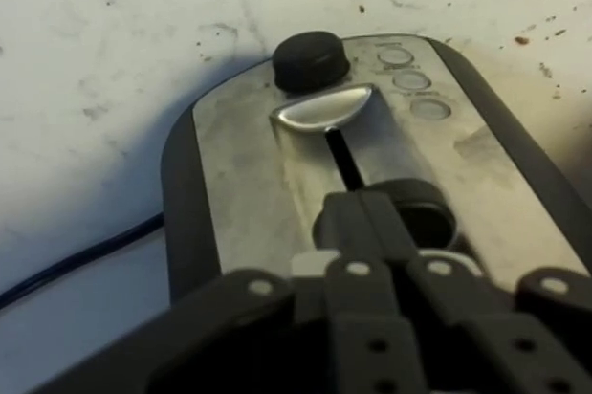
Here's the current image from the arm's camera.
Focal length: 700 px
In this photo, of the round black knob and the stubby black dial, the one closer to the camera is the round black knob.
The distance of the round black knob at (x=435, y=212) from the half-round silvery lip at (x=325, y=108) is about 8.2 centimeters.
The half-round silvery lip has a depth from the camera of 25.8 centimeters.
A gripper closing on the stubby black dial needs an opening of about 2.7 centimeters.
